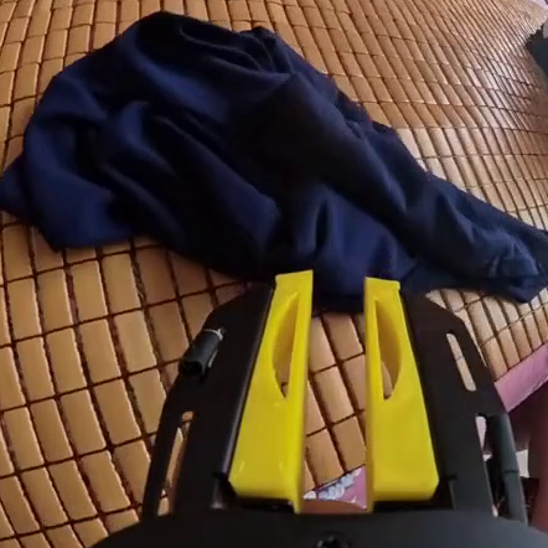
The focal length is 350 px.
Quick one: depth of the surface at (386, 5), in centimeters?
34.7
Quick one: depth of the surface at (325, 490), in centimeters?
19.0
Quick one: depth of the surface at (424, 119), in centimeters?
30.1
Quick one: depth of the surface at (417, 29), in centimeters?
35.0
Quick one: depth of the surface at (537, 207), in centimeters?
31.7
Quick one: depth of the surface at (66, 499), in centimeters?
15.5
